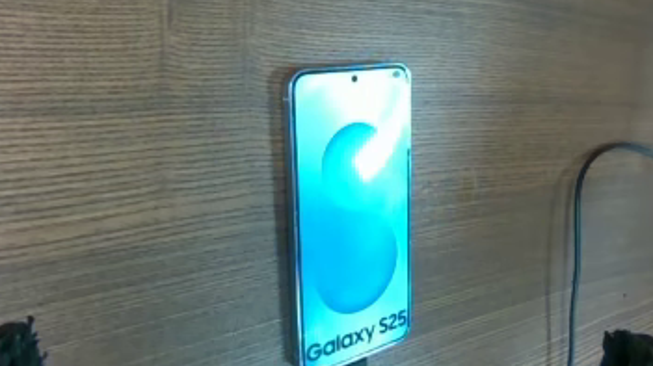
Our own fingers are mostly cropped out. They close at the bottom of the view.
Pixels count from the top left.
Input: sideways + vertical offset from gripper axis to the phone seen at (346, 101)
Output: right 0.6 cm and down 3.1 cm
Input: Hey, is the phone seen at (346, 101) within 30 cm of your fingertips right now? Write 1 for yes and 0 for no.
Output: 1
